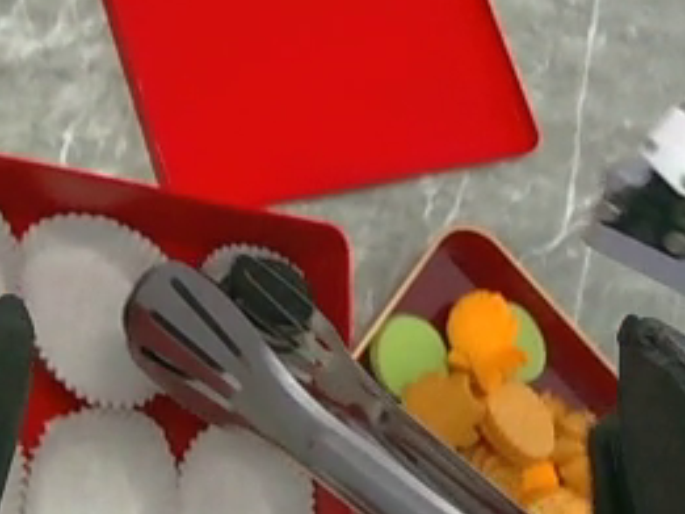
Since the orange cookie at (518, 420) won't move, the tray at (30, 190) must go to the right in the image to meet it.
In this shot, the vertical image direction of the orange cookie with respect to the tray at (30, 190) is down.
